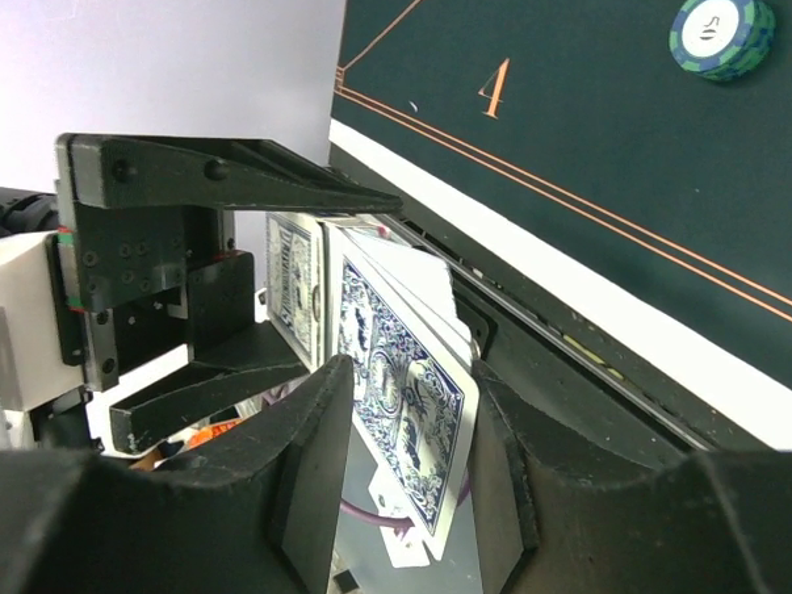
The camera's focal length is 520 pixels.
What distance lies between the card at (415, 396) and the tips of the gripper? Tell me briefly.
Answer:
Measured from the fingertips, the card at (415, 396) is 9 mm away.
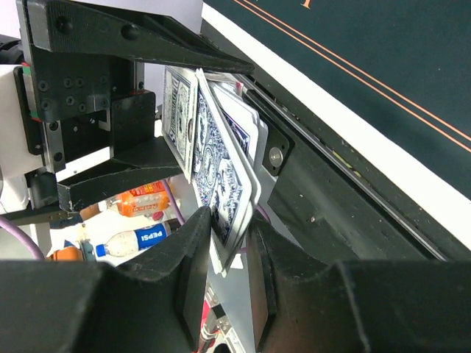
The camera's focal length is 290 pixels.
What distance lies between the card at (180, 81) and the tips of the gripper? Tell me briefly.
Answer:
Measured from the fingertips, the card at (180, 81) is 90 mm away.
